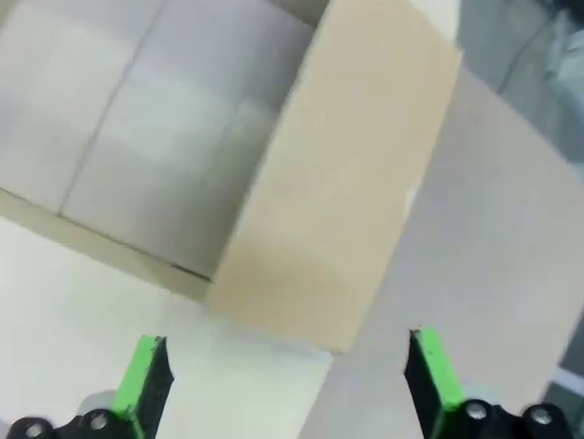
Say the depth of the surface at (290,246).
Judging by eye, the surface at (290,246) is 26.7 cm from the camera.
Say the depth of the surface at (36,198).
Judging by eye, the surface at (36,198) is 34.3 cm from the camera.
Say the depth of the surface at (554,345).
Judging by eye, the surface at (554,345) is 43.6 cm from the camera.
Say the depth of the surface at (515,182).
Judging by eye, the surface at (515,182) is 41.1 cm from the camera.
Say the depth of the surface at (476,307).
Judging by eye, the surface at (476,307) is 41.1 cm from the camera.
Say the depth of the surface at (313,287).
Judging by eye, the surface at (313,287) is 27.7 cm from the camera.
Could you estimate how far the surface at (403,157) is from the camera?
Relative to the camera, the surface at (403,157) sits at a depth of 29.1 cm.
